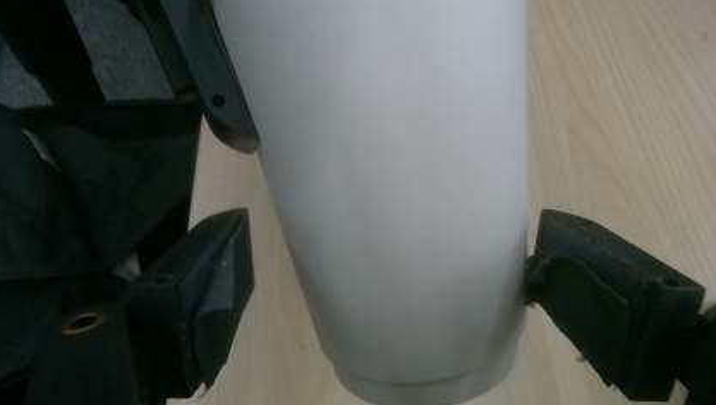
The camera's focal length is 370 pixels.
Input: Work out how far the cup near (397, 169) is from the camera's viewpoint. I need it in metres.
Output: 0.071 metres or so.
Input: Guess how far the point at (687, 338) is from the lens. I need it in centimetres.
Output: Maybe 6.4 centimetres.
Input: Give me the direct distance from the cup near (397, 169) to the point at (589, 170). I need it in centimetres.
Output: Somewhere around 22.3 centimetres.
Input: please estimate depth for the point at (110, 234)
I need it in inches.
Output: I'd estimate 10.4 inches.
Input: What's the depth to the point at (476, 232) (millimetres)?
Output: It's about 76 millimetres away.
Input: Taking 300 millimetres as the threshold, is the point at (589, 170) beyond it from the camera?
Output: no
